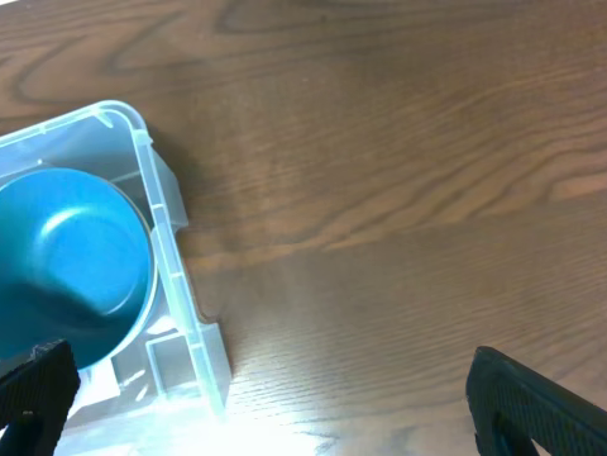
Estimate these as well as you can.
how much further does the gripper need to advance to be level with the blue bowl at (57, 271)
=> 26.8 centimeters
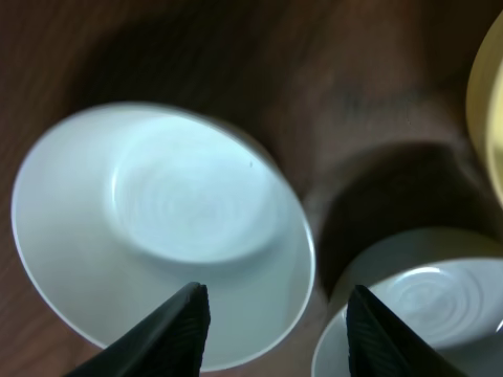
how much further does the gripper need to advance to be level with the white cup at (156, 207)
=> 8.4 centimeters
